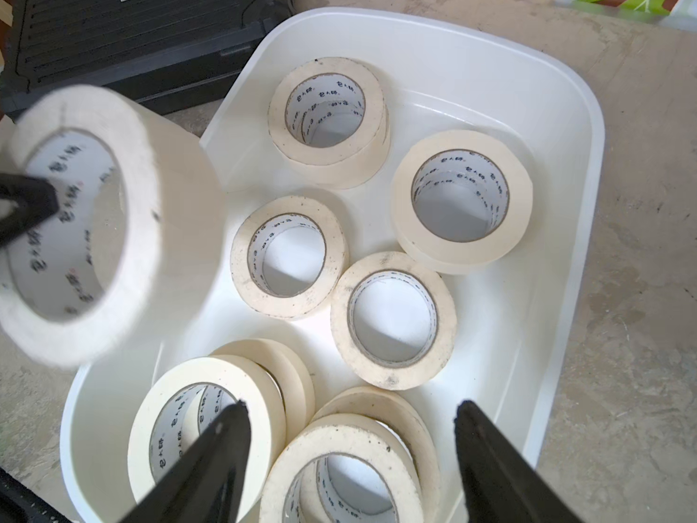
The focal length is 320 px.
> Estimate how far the cream masking-tape roll near (x=84, y=133) sits to the left or right of the gripper tips. Reply in plain English.
With respect to the gripper tips, the lateral displacement of the cream masking-tape roll near (x=84, y=133) is 11.7 cm to the left.
> gripper pushed 4 cm where it points... still short of the cream masking-tape roll near (x=84, y=133)? (yes/no)
Yes.
> Tell me the sideways offset of the art tape roll near (x=454, y=163) relative to the end effector. Reply in plain English.
Laterally, the art tape roll near (x=454, y=163) lies away from the gripper tips by 9.8 cm to the right.
> How much do I need to move up or down, in my own frame, to center the gripper on the art tape roll near (x=454, y=163)? Reply in plain English.
Looking through the wrist camera, the vertical separation between the gripper's forward line and the art tape roll near (x=454, y=163) is 1.5 cm up.
> Does the hand have to go higher or lower in its camera image to point at the cream masking-tape roll near (x=84, y=133)? Reply in plain English.
For the fingers to point right at the cream masking-tape roll near (x=84, y=133), the wrist-cam view says move up.
> Report the distance the art tape roll near (x=454, y=163) lies ahead of the fingertips along the gripper's heading. Reply in plain English.
The along-axis distance from the fingertips to the art tape roll near (x=454, y=163) works out to 23.5 cm.
